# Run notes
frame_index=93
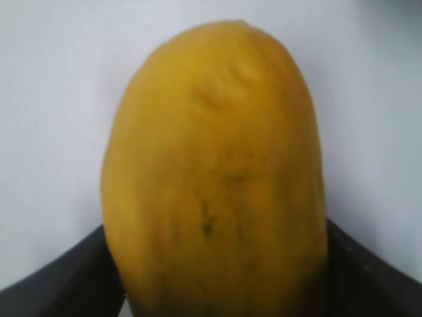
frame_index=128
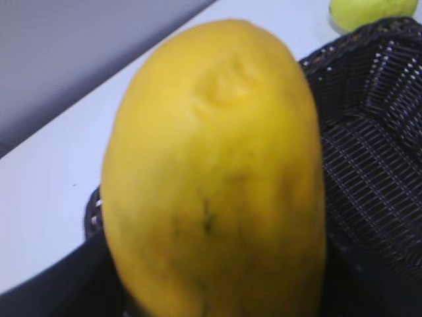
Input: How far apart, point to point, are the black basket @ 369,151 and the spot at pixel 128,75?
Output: roughly 0.253m
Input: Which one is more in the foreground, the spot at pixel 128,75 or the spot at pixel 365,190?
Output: That's the spot at pixel 365,190.
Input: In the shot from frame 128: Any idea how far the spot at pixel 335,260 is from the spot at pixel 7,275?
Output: About 0.334m, straight-line.
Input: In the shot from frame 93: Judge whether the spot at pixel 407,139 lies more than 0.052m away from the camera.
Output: Yep
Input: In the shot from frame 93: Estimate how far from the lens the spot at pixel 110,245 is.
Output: It's roughly 0.084m from the lens.
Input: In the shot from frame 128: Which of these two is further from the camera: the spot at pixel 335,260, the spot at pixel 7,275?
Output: I'd go with the spot at pixel 7,275.
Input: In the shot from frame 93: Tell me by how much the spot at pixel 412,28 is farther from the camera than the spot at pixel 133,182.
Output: Around 0.044m, I think.
